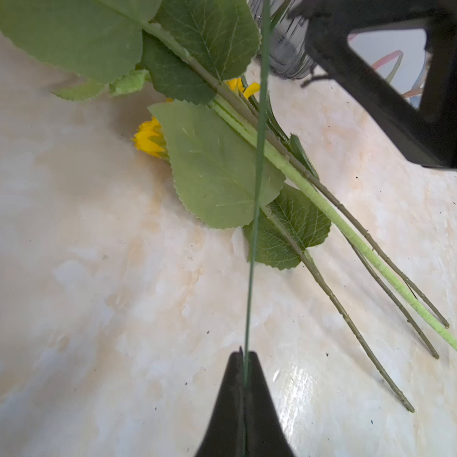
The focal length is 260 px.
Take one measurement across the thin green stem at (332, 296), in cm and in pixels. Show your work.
Real size: about 20.4 cm
Edges: (267, 206), (414, 410)
Size in the image = sqrt((414 - 267)^2 + (410 - 206)^2) = 251 px
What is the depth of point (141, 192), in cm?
17.1
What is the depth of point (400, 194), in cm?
34.3
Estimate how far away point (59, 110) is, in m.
0.17
